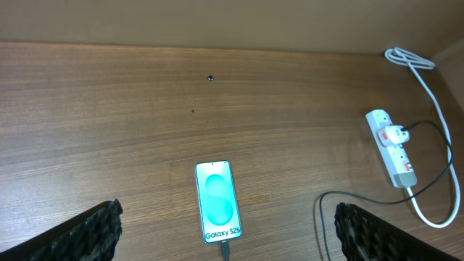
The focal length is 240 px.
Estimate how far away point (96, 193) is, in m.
0.397
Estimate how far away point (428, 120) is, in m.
0.703
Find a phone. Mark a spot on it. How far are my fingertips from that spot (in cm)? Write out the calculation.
Where the fingertips would meet: pixel (230, 214), depth ≈ 9.5 cm
Phone: pixel (220, 214), depth ≈ 43.2 cm
Forward = object depth - fingertip depth = 43.2 - 9.5 = 33.7 cm
Right of the fingertips ≈ -2.2 cm
Down from the fingertips ≈ 12.1 cm
Total distance = sqrt(forward^2 + right^2 + down^2) = sqrt(33.7^2 + (-2.2)^2 + 12.1^2) = 35.9 cm
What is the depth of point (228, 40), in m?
0.579
